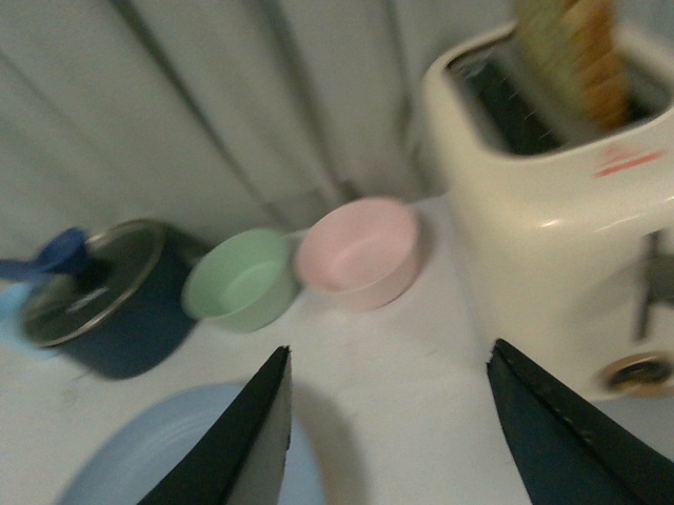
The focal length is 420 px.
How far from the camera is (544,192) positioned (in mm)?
169

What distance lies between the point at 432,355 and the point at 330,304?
0.115 m

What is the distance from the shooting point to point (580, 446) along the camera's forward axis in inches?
2.60

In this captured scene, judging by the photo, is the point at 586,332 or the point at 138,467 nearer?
the point at 586,332

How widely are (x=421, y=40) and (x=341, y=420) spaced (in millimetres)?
287

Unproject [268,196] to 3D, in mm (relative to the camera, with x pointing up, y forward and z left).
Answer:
(66, 447, 74)

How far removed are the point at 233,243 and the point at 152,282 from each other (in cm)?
9.0

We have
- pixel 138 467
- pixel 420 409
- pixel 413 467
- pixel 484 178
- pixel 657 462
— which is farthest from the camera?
pixel 138 467

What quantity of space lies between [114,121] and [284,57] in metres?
0.170

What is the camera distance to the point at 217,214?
0.469 m

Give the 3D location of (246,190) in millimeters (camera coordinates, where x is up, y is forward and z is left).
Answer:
(71, 443, 96)

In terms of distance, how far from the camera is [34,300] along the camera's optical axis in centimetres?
41.9

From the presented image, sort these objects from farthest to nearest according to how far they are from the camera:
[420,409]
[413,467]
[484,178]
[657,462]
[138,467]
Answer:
[138,467], [420,409], [413,467], [484,178], [657,462]

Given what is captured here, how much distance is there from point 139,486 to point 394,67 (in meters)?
0.391

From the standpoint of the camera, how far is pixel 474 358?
0.305 meters

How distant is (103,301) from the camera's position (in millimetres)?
381

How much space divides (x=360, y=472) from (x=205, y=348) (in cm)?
21.2

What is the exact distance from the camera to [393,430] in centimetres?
29.0

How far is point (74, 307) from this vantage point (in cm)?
38.9

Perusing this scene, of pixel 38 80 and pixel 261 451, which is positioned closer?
pixel 261 451

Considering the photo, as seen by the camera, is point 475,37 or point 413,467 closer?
point 413,467

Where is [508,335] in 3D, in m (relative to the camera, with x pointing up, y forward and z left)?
(-0.045, 0.241, -0.099)

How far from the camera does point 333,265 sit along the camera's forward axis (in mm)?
417
